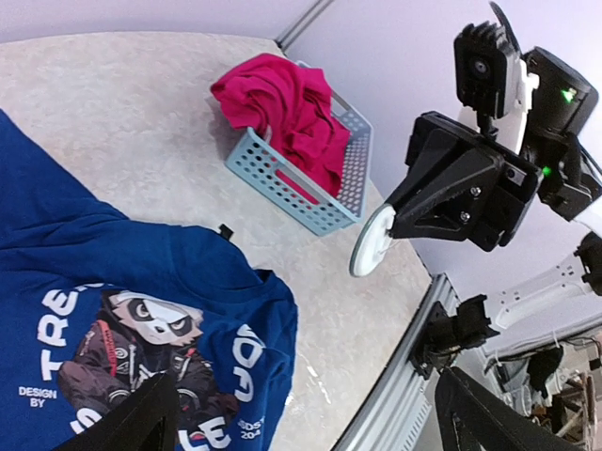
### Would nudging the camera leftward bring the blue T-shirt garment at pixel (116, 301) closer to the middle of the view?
yes

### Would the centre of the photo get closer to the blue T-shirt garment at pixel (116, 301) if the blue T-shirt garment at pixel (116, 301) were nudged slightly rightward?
yes

